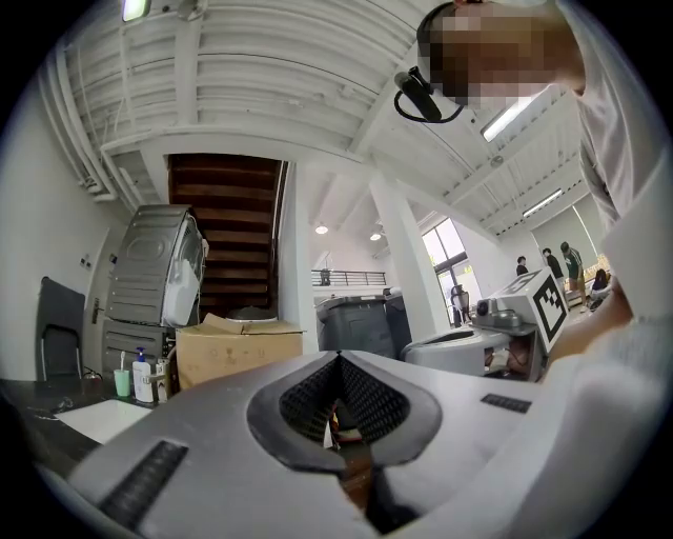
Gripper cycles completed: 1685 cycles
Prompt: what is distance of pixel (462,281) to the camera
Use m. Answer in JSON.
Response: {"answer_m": 4.91}

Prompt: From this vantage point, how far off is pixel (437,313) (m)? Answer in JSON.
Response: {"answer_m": 1.04}

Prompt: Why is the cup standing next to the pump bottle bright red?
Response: It isn't red; the cup beside the pump bottle is a light green.

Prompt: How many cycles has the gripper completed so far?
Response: The gripper has completed 1685 cycles.

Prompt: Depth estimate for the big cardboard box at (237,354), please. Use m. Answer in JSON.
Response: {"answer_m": 0.51}

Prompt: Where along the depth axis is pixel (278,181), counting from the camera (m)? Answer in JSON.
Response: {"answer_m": 1.66}

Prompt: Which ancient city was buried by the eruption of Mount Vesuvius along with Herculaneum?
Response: Pompeii

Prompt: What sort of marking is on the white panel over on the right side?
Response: It has a black and white square pattern, like a fiducial marker.

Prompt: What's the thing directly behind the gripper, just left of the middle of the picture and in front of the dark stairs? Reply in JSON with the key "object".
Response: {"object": "cardboard box"}

